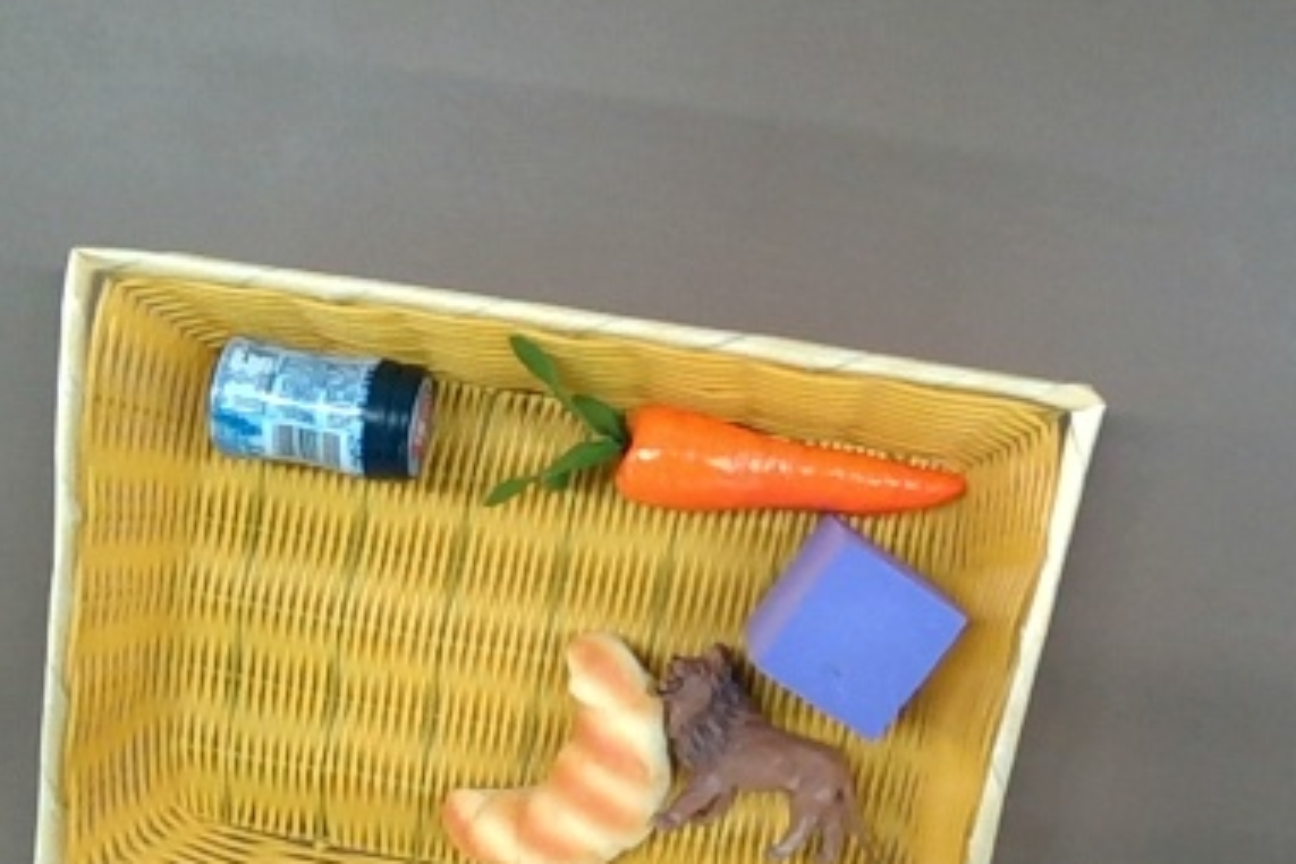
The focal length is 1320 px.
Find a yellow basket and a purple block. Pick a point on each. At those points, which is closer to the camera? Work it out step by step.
Yellow basket: pixel (297, 654), depth ≈ 57.9 cm
Purple block: pixel (848, 630), depth ≈ 51.4 cm
Comparison: 51.4 < 57.9
Closer to the camera: purple block
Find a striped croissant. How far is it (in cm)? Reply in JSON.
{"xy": [552, 828], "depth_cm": 56.0}
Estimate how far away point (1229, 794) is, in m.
0.58
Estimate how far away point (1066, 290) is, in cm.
54.5
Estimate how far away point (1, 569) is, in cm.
57.8
